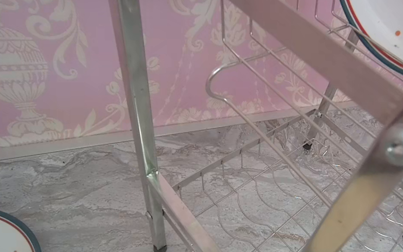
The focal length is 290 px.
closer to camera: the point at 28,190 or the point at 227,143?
The point at 28,190
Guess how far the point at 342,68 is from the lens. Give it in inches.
3.4 in
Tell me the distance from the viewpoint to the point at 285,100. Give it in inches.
23.0 in
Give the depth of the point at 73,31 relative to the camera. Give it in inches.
16.9 in
